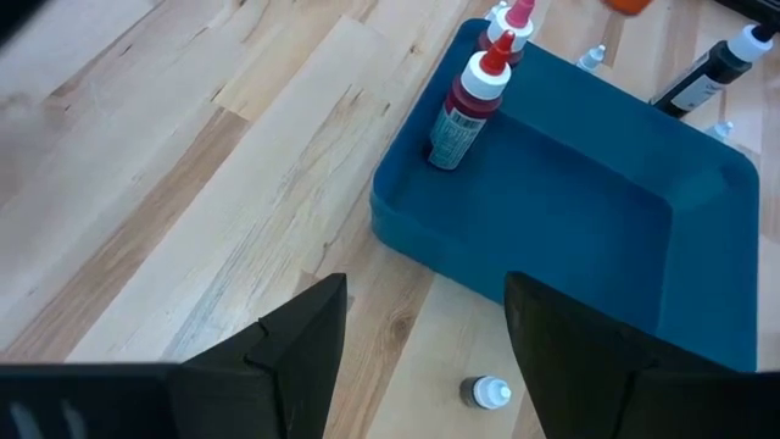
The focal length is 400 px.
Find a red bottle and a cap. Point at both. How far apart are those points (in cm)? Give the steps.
Red bottle: pixel (472, 101), depth ≈ 25.2 cm
Cap: pixel (491, 388), depth ≈ 22.5 cm
Offset across the image ≈ 17.2 cm
Depth offset = 25.2 − 22.5 = 2.7 cm
Total distance = √(offset across the image² + depth offset²) = √(17.2² + 2.7²) = 17.4 cm
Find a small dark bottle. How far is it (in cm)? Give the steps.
Pixel: (733, 55)
Opposite edges: (704, 55), (728, 83)
Span in the image = √((728 − 704)² + (83 − 55)²) = 37 px
True span ≈ 3.2 cm
Distance = focal length × true span ÷ span in the image = 400 × 3.2 ÷ 37 = 34.6 cm
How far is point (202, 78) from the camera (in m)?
0.312
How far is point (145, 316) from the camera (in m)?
0.239
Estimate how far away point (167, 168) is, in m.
0.277
